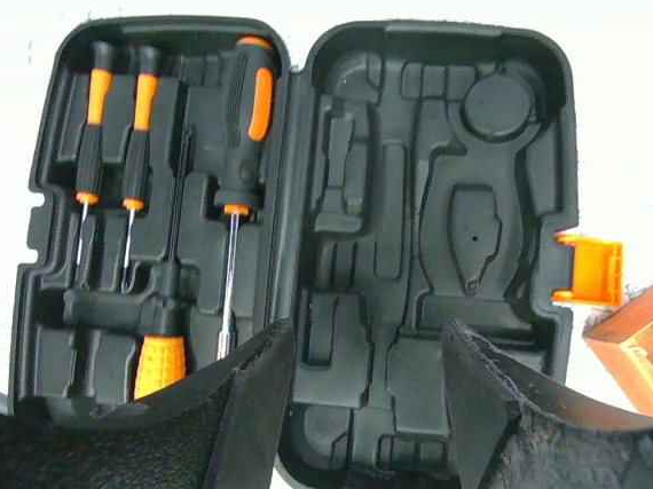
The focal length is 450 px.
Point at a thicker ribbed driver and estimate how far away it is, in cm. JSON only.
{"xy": [248, 109], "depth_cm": 24.4}
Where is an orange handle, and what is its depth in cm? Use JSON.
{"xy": [158, 363], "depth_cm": 24.3}
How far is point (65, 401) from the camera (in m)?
0.26
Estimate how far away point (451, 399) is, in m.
0.14
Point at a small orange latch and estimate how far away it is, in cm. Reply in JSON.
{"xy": [588, 269], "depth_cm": 24.1}
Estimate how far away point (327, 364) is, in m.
0.24
